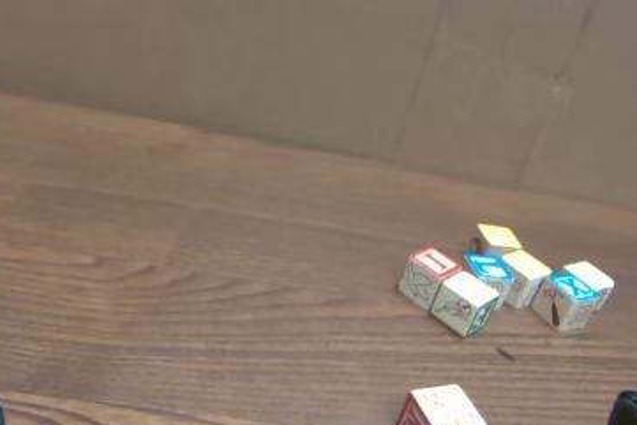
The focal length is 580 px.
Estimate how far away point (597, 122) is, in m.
0.614
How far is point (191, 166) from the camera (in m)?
0.524
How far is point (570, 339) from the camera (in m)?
0.413
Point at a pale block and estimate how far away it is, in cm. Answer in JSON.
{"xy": [530, 270], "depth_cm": 42.9}
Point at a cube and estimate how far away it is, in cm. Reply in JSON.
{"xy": [565, 300], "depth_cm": 41.5}
